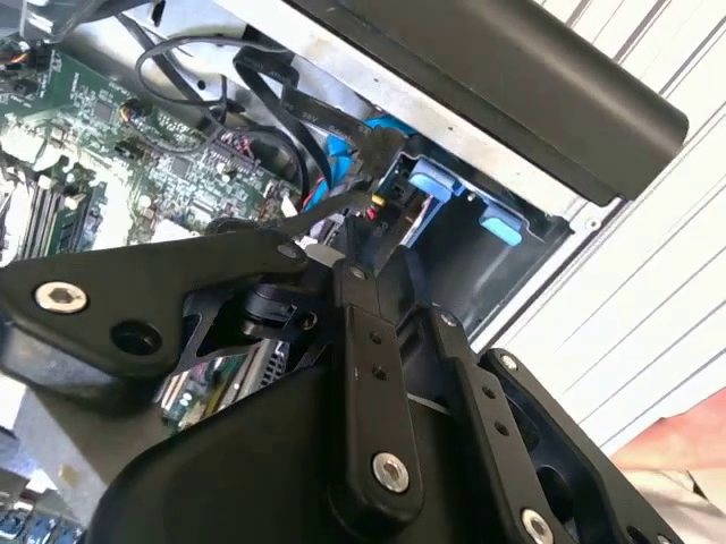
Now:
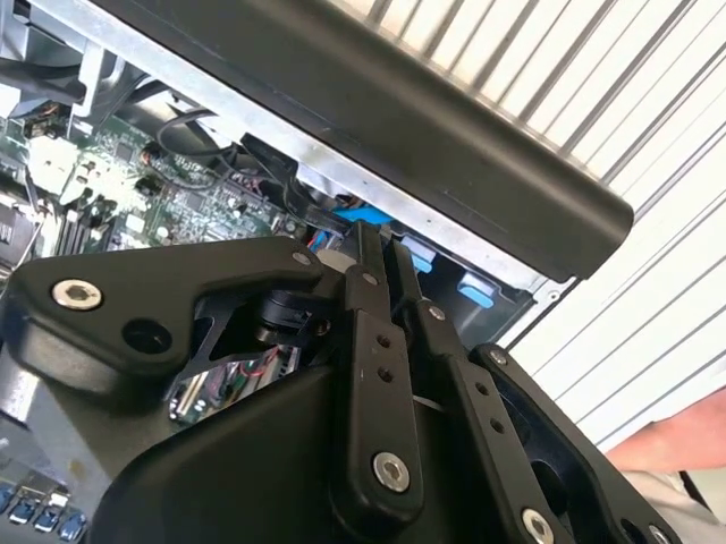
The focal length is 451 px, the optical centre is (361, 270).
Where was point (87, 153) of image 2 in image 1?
[62, 113]
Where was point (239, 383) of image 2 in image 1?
[227, 370]
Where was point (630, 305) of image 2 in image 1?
[649, 280]
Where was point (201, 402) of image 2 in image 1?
[187, 396]
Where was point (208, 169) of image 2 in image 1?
[195, 130]
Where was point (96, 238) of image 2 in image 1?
[72, 207]
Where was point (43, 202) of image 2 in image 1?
[13, 169]
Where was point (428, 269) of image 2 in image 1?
[447, 197]
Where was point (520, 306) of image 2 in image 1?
[551, 244]
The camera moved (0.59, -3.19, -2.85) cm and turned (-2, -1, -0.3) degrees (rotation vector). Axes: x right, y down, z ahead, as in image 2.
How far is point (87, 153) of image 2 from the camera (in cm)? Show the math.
Match in image 1: (62, 113)
Lens distortion: small
With the camera's turn undone = (62, 113) rotated by (2, 1, 0.3) degrees = (70, 95)
Disparity in y = 95 − 153 = -58 px
Pixels from centre = 95 − 270 = -175 px
Depth = (focal length × move down − pixels from centre × move ahead) / disparity = (451 × (-3.19) − (-175) × (-2.85)) / (-58) = (-1438.69 − 498.75) / (-58) = -1937.44 / (-58) = 33.4 cm
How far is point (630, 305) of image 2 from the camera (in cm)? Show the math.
Match in image 1: (649, 280)
Lens distortion: small
With the camera's turn undone = (649, 280) rotated by (2, 1, 0.3) degrees = (660, 266)
Disparity in y = 266 − 305 = -39 px
Pixels from centre = 266 − 270 = -4 px
Depth = (focal length × move down − pixels from centre × move ahead) / disparity = (451 × (-3.19) − (-4) × (-2.85)) / (-39) = (-1438.69 − 11.4) / (-39) = -1450.09 / (-39) = 37.2 cm
